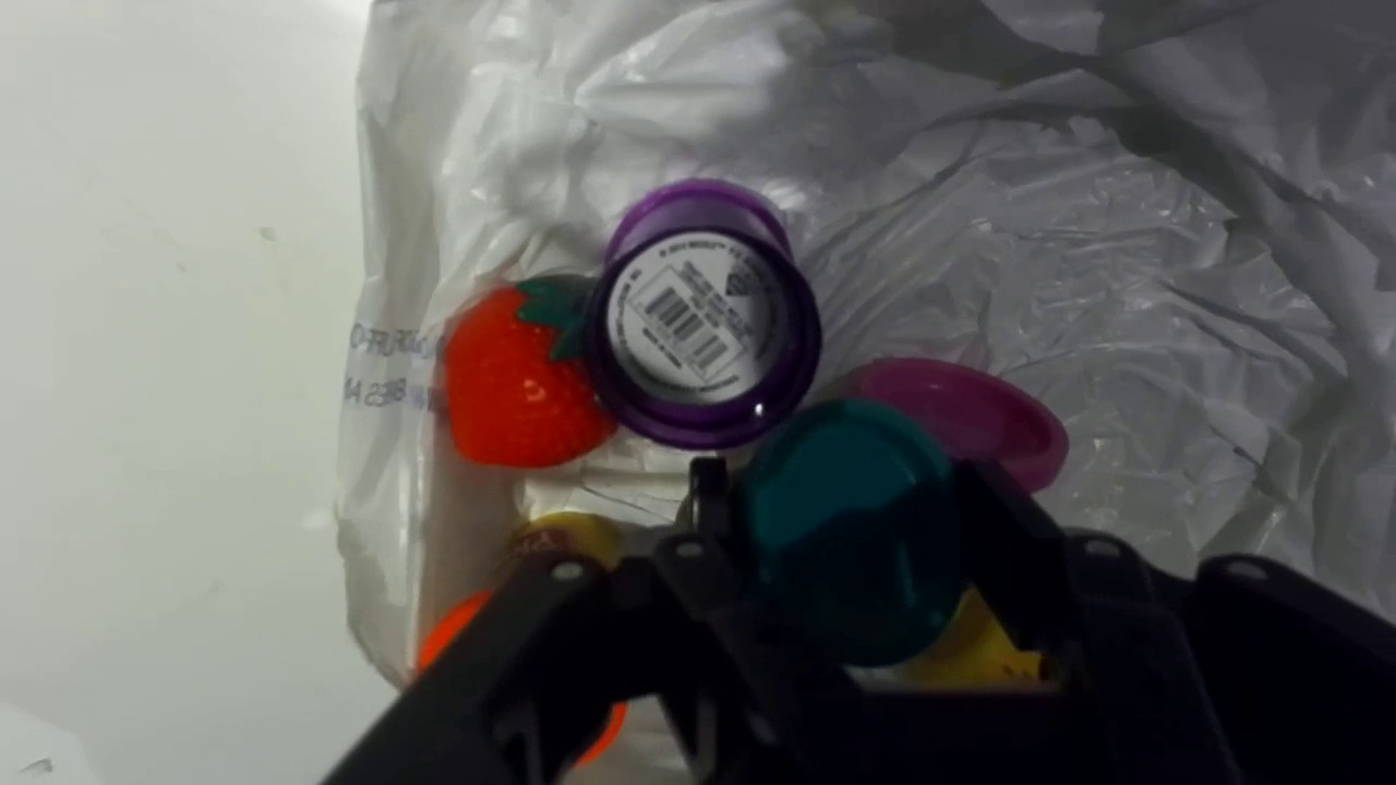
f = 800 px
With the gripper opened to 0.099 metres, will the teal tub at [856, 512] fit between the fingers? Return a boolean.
true

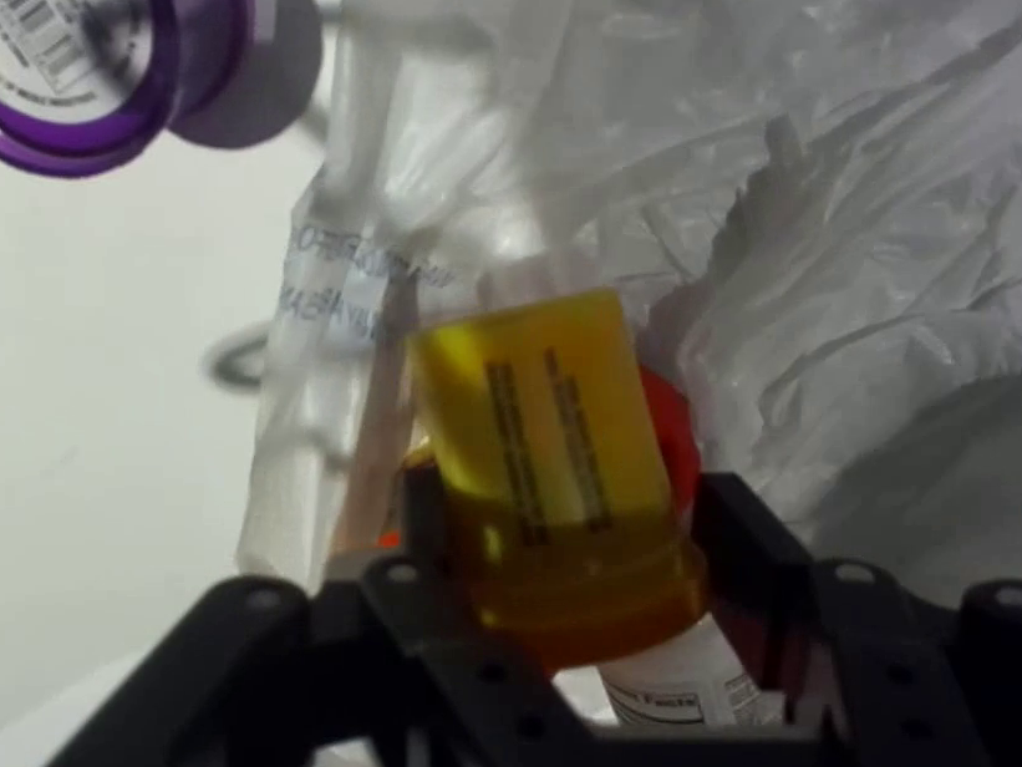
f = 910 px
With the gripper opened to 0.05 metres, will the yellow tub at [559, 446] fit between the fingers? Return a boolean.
true

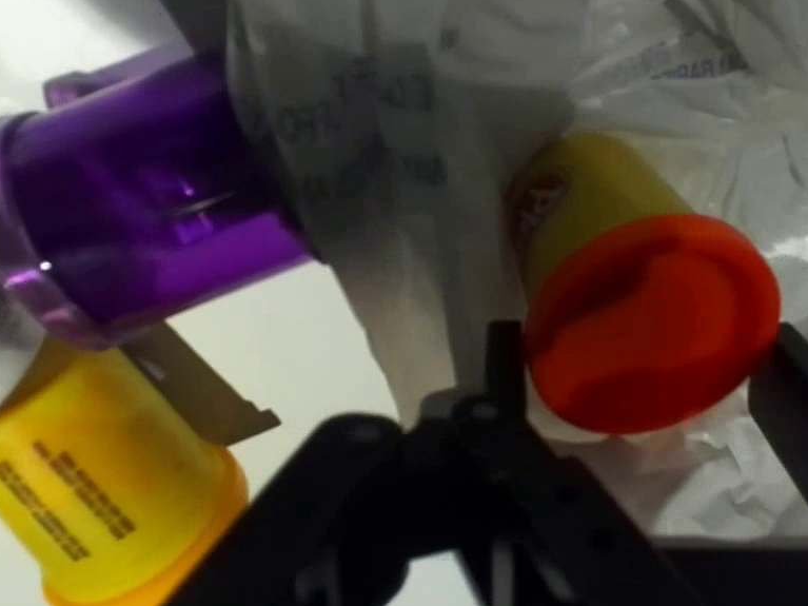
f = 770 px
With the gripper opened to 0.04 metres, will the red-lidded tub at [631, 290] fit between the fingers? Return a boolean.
false

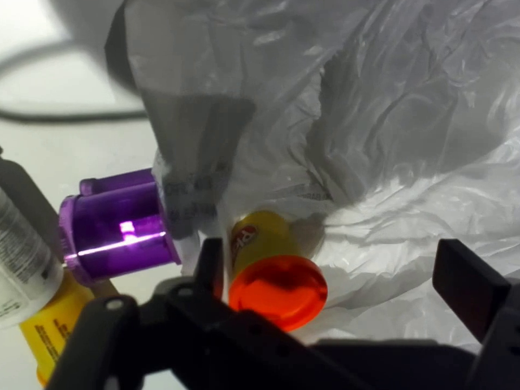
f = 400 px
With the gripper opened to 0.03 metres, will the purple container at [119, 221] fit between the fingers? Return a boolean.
false

